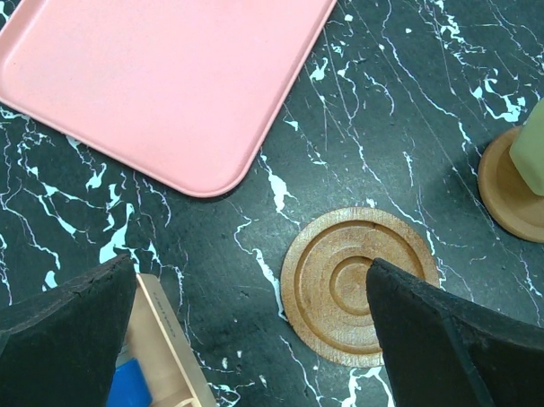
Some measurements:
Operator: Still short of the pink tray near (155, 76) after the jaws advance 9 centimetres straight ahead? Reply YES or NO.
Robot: YES
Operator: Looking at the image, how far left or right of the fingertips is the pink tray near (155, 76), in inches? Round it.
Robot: 3 inches left
